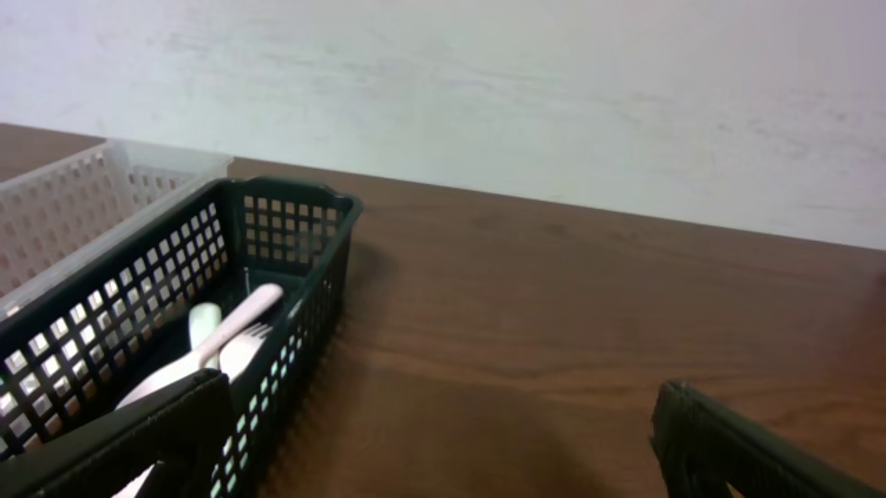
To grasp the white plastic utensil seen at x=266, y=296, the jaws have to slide left.
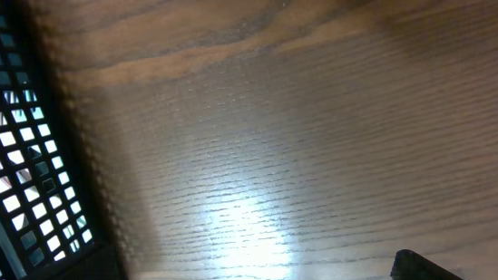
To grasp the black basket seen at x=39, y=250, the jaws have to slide left.
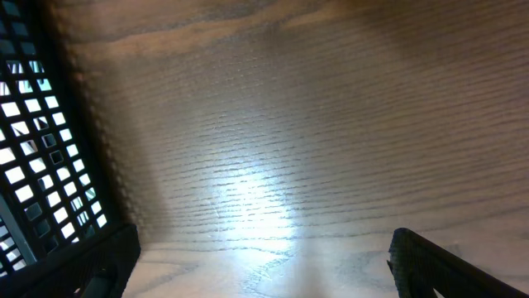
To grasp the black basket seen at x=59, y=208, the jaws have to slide left.
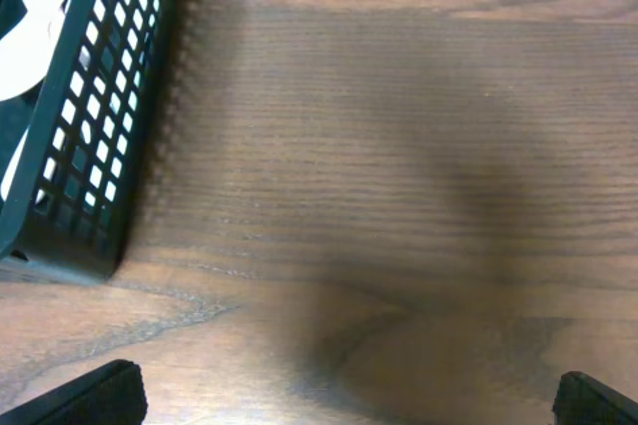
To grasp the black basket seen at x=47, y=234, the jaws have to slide left.
